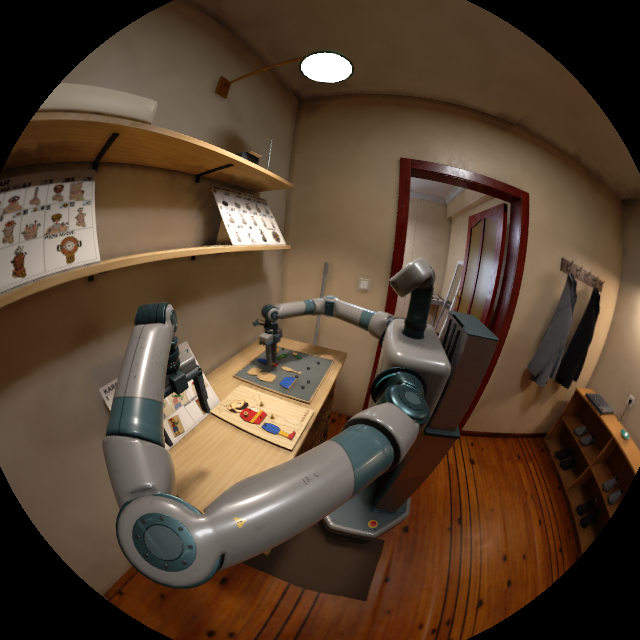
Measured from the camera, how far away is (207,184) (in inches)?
27.83

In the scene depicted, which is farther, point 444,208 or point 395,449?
point 444,208

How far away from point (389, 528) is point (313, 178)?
2131 mm

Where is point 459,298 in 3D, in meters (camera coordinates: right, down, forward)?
(1.506, -0.232, 1.942)

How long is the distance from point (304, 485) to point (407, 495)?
83.2 cm

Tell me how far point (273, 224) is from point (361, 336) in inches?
37.58

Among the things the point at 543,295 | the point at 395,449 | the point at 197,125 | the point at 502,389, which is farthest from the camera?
the point at 502,389

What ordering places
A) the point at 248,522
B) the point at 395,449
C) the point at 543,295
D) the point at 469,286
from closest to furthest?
the point at 248,522 < the point at 395,449 < the point at 543,295 < the point at 469,286

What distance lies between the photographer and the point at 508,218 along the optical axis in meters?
1.262

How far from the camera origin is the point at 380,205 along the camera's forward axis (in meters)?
1.180

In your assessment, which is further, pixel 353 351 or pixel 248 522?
pixel 353 351

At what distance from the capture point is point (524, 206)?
2.604 feet

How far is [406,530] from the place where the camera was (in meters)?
0.742

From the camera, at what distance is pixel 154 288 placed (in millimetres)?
614

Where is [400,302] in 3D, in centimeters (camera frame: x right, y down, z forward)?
(162.2, -35.3, 405.7)

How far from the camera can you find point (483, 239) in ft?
4.615

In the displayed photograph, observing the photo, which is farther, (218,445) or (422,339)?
(218,445)

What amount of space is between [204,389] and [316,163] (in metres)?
1.498

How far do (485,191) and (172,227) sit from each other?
71.77 inches

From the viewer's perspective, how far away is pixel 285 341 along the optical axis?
1.417 metres

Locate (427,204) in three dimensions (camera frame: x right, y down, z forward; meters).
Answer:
(2.050, -2.203, 3.271)

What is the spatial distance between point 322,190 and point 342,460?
148.3 centimetres

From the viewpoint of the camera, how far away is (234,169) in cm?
63.9
